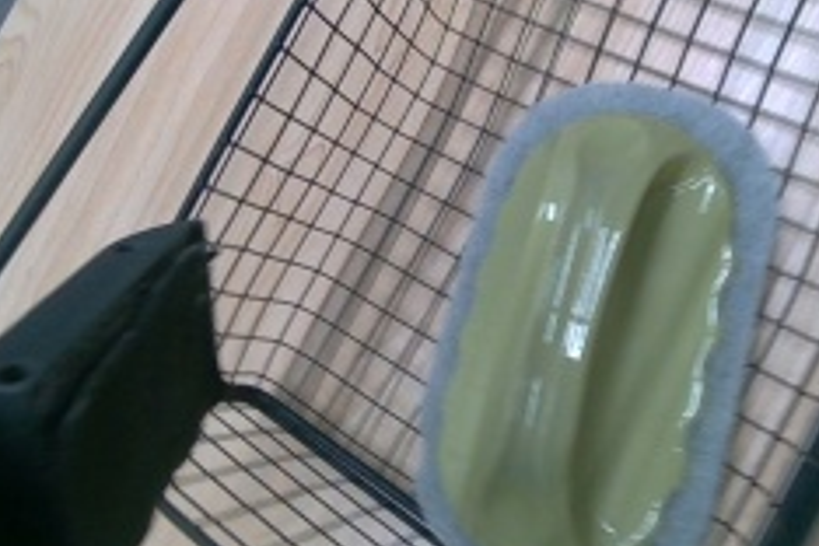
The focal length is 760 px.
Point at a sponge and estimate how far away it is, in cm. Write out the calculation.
Pixel: (586, 379)
Opposite edges: (452, 312), (739, 377)
Apparent size = √((739 - 452)² + (377 - 312)²) = 294 px
Physical size ≈ 7.4 cm
Distance from the camera = focal length · physical size / apparent size = 760 · 7.4 / 294 = 19.1 cm
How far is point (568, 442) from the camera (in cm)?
18.1
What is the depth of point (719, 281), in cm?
18.7
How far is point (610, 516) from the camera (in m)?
0.19
